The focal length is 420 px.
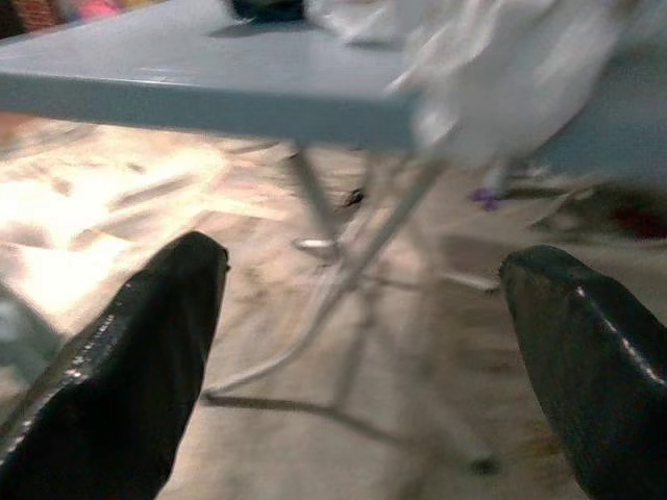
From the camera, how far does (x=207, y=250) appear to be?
0.09 meters

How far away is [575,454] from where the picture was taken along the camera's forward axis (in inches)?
2.81

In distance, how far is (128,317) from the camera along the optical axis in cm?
6.4

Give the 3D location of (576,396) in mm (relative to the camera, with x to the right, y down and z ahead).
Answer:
(41, 26, 71)

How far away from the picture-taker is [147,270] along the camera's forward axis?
0.08m

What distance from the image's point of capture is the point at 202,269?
8.2 cm

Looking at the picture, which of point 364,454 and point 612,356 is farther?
point 364,454

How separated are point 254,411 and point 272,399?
4.2 cm

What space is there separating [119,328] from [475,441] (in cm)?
86.0

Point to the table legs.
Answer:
[344,271]

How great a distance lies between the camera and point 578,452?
0.232 ft

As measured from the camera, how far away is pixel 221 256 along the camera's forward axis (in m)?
0.10

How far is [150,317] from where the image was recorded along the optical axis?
0.07 m

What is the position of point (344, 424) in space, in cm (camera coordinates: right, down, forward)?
(2.2, 35.0, 82.2)

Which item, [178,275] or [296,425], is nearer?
[178,275]

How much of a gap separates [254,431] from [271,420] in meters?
0.04
